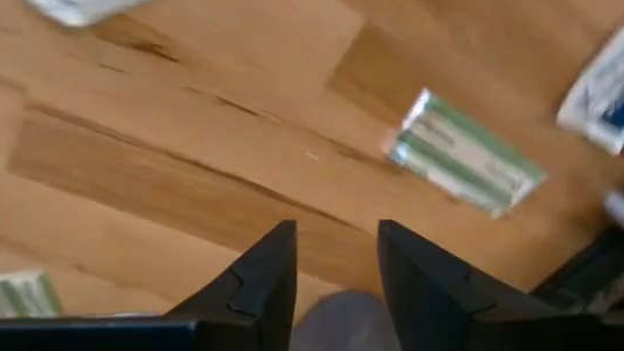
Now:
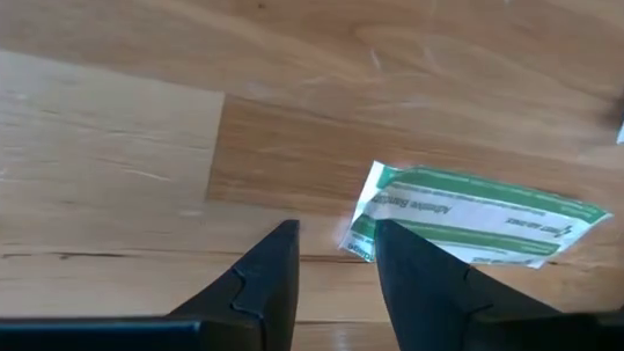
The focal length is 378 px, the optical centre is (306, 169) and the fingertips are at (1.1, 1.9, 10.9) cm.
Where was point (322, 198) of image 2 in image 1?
[386, 108]
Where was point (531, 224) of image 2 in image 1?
[500, 172]
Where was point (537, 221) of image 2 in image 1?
[503, 171]
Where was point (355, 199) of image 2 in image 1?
[404, 116]
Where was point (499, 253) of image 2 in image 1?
[477, 193]
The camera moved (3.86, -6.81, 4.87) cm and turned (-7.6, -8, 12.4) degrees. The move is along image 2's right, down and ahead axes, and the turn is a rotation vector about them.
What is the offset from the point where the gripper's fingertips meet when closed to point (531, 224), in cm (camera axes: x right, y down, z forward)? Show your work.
In image 1: (500, 172)
Lens distortion: small
With the camera's turn undone = (500, 172) rotated by (7.6, 8, -12.4) degrees = (566, 67)
Parallax in y = 67 - 224 = -157 px
Pixels from centre = 67 - 169 = -102 px
Depth = (focal length × move down - pixels from centre × move ahead) / parallax = (378 × (-6.81) - (-102) × 4.87) / (-157) = (-2574.18 - (-496.74)) / (-157) = -2077.44 / (-157) = 13.2 cm
Right of the camera = (x - centre x) × depth / focal length = (531 - 306) × 13.2 / 378 = 7.9 cm
Down from the camera = (y - centre y) × depth / focal length = (224 - 169) × 13.2 / 378 = 1.9 cm
Offset = (right, down, depth) - fingertips = (7.9, 1.9, 13.2) - (1.1, 1.9, 10.9) = (6.8, 0.0, 2.3) cm
If I closed now, would that point be between the fingertips? no
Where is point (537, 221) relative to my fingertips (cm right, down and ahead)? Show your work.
In image 1: (503, 171)
Lens distortion: small
With the camera's turn undone = (503, 171) rotated by (7.6, 8, -12.4) degrees = (569, 66)
Parallax in y = 66 - 221 = -155 px
Pixels from centre = 66 - 169 = -103 px
Depth = (focal length × move down - pixels from centre × move ahead) / parallax = (378 × (-6.81) - (-103) × 4.87) / (-155) = (-2574.18 - (-501.61)) / (-155) = -2072.57 / (-155) = 13.4 cm
Right of the camera = (x - centre x) × depth / focal length = (537 - 306) × 13.4 / 378 = 8.2 cm
Down from the camera = (y - centre y) × depth / focal length = (221 - 169) × 13.4 / 378 = 1.8 cm
Offset = (right, down, depth) - fingertips = (8.2, 1.8, 13.4) - (1.1, 1.9, 10.9) = (7.1, -0.1, 2.5) cm
If I closed now, would that point be between the fingertips? no
